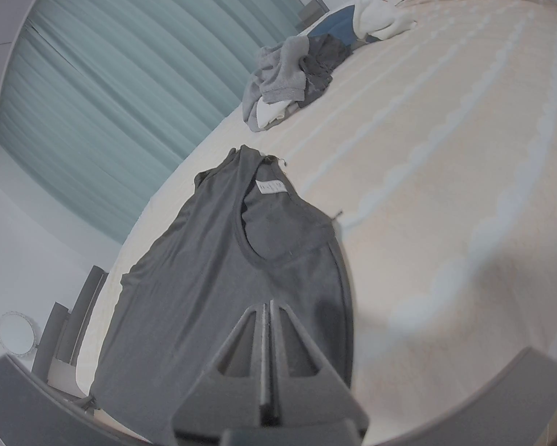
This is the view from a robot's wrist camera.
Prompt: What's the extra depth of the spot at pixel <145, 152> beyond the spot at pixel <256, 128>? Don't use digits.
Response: One hundred one centimetres

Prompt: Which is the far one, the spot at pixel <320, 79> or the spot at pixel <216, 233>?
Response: The spot at pixel <320, 79>

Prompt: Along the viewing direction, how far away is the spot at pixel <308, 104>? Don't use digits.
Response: Thirty-two centimetres

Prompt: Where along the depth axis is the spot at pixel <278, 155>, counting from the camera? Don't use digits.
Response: Twenty-eight centimetres

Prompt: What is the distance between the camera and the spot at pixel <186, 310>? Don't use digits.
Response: Twenty centimetres

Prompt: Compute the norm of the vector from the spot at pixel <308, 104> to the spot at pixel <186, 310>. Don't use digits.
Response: Forty centimetres

